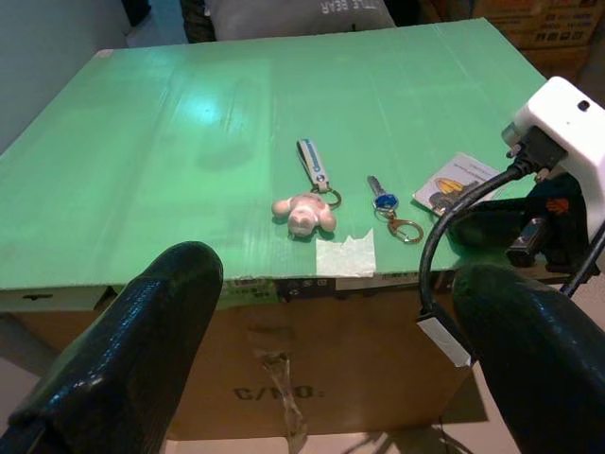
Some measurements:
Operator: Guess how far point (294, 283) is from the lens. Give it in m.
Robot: 0.30 m.
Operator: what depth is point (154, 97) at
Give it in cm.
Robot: That's 49 cm.
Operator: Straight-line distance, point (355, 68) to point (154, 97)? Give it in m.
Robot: About 0.26 m, straight-line.
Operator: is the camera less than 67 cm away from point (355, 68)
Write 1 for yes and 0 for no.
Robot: 1
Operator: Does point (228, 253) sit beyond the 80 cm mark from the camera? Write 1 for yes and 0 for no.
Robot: 0
